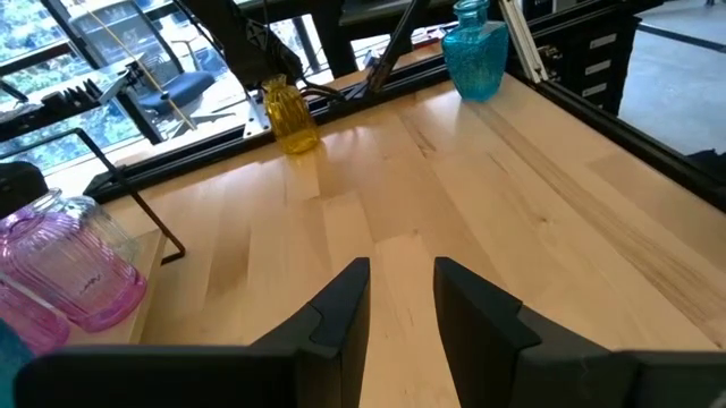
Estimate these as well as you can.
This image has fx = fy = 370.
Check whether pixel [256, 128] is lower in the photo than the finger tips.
no

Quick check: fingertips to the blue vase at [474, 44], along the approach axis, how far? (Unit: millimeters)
420

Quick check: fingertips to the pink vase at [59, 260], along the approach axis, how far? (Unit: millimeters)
157

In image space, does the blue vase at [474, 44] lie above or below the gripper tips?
above

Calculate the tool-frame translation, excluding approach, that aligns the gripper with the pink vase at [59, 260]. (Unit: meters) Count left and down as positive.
[+0.252, +0.081]

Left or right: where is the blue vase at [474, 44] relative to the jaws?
right

